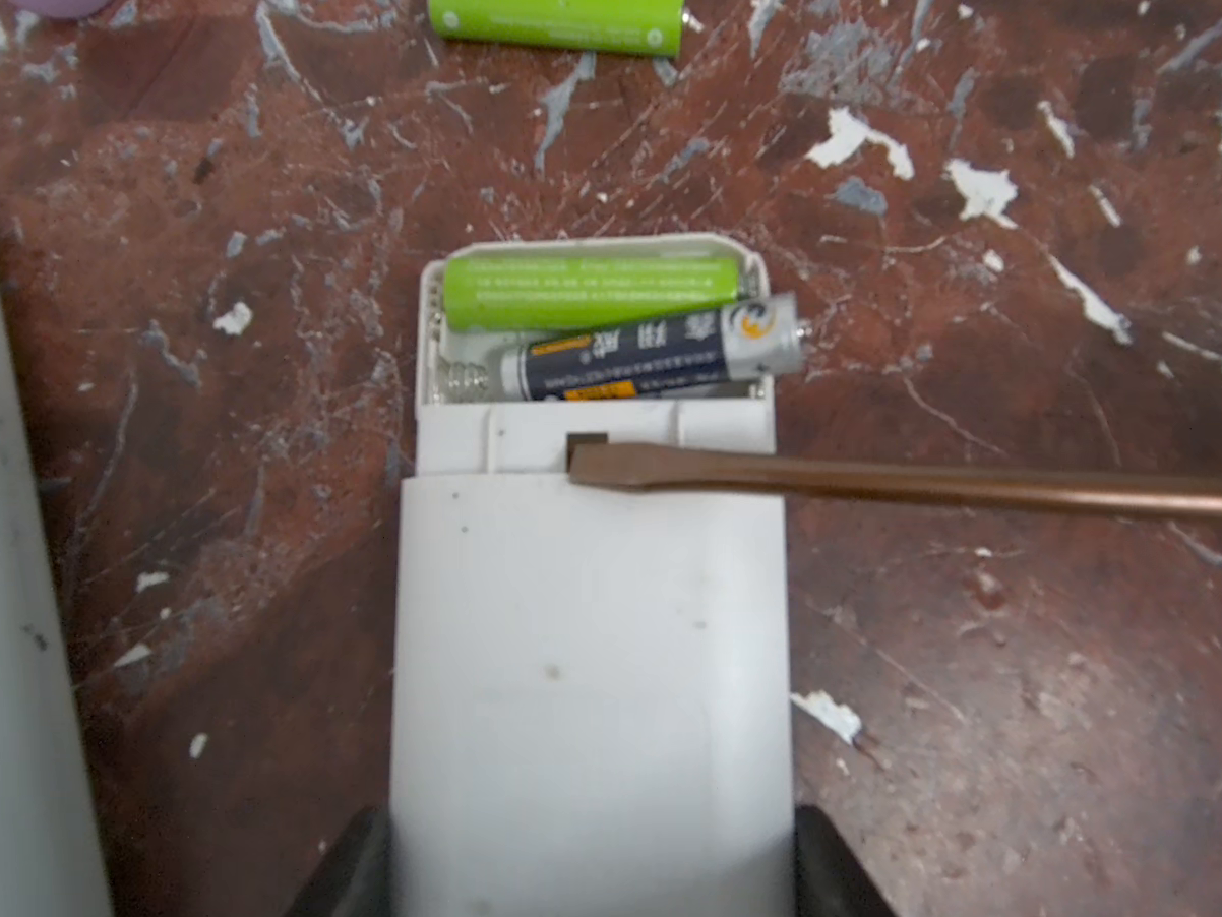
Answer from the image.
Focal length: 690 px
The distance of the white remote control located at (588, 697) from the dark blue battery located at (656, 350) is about 4.5 cm.
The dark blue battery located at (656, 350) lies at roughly 9.6 cm from the camera.
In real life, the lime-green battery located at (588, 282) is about 4.3 cm long.
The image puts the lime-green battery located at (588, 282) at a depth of 9.9 cm.
